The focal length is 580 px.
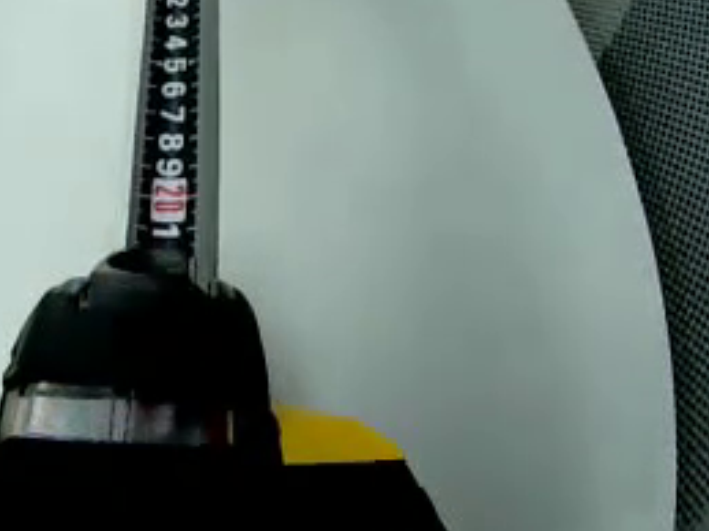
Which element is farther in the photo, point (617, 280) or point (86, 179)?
point (617, 280)

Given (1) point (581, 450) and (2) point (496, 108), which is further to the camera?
(2) point (496, 108)

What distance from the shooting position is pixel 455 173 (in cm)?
20.5

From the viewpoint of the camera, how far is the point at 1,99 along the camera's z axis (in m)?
0.170

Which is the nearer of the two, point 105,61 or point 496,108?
point 105,61

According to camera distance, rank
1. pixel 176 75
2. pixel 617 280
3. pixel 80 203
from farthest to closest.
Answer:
pixel 617 280
pixel 176 75
pixel 80 203

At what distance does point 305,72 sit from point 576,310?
133mm

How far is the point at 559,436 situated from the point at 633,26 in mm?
200

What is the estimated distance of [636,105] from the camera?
0.859 feet

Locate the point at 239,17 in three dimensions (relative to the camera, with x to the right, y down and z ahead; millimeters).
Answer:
(-41, -95, 206)

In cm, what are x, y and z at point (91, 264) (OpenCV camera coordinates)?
(-7.8, 0.1, 16.2)

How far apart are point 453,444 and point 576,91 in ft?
0.507

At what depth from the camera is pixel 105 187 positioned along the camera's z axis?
17.1cm

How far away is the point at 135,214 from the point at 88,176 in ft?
0.072

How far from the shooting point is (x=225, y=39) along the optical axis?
201 mm

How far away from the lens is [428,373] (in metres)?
0.179

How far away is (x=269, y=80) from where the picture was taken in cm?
20.0

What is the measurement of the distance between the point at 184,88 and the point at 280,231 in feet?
0.198

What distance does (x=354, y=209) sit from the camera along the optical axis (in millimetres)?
191

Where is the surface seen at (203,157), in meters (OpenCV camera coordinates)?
(-0.048, -0.035, 0.180)

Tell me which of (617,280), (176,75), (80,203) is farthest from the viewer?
(617,280)

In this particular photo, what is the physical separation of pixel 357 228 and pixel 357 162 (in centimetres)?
2.4

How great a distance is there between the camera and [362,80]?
210 mm
